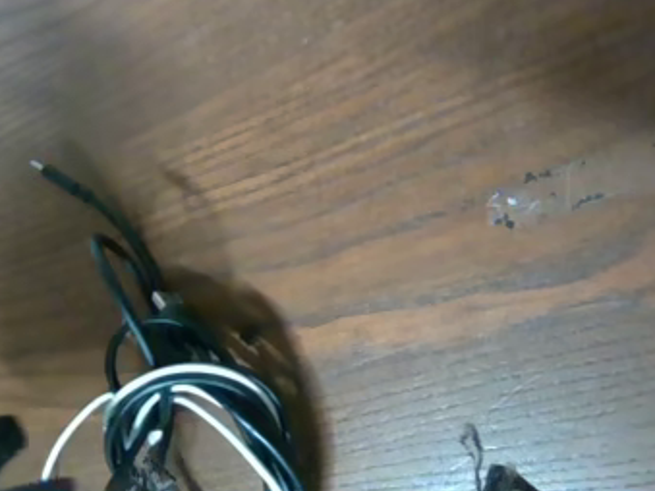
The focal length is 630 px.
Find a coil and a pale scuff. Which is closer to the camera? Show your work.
Coil: pixel (205, 470), depth: about 28.6 cm
Pale scuff: pixel (617, 167), depth: about 20.7 cm
Compare the depths: 20.7 < 28.6
Answer: pale scuff
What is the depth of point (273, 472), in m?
0.245
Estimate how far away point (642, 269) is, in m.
0.205
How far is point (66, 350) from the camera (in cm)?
32.4
